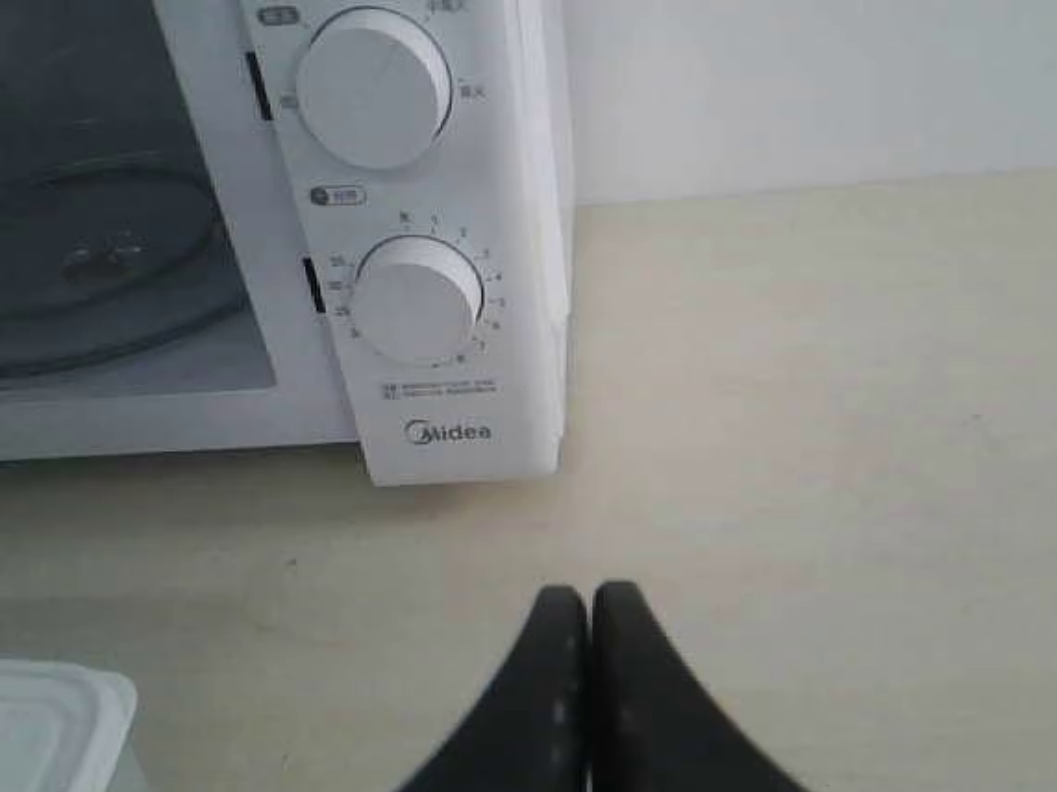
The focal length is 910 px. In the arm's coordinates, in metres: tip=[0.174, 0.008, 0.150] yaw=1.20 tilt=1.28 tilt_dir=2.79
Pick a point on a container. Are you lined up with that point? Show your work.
Container: pixel (56, 767)
Going straight down, the gripper lands: below the image
Gap right in the image ≈ -0.148 m
Gap up in the image ≈ 0.063 m
Image right, in the arm's axes = (cos(yaw), sin(yaw)) = (cos(1.20), sin(1.20)) = (0.362, 0.932)
Image up, in the arm's axes = (-sin(yaw), cos(yaw)) = (-0.932, 0.362)
Move = gap right × image right + gap up × image up = -0.148 × (0.362, 0.932) + 0.063 × (-0.932, 0.362) = (-0.112, -0.115) m
Goal = tip + move = (0.174, 0.008) + (-0.112, -0.115) = (0.062, -0.107) m
Length of the move = √((-0.112)² + (-0.115)²) = 0.161 m
Lined up (within 0.02 m)? 0.161 ≥ 0.02, so no
